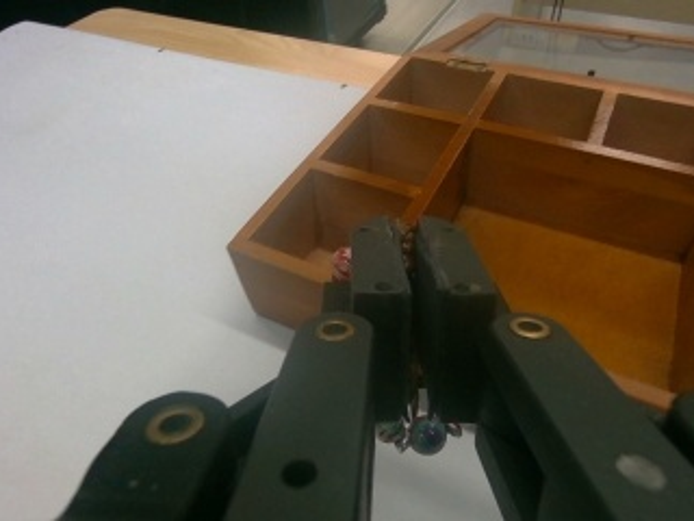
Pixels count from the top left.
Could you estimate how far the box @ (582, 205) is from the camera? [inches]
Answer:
9.7 inches.
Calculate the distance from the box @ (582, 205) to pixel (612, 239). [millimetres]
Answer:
26 millimetres.
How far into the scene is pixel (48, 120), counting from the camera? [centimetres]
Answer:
38.9 centimetres.
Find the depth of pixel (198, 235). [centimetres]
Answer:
28.3 centimetres.
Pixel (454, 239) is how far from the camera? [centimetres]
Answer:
9.5 centimetres.
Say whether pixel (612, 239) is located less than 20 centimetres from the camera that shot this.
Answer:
Nope.
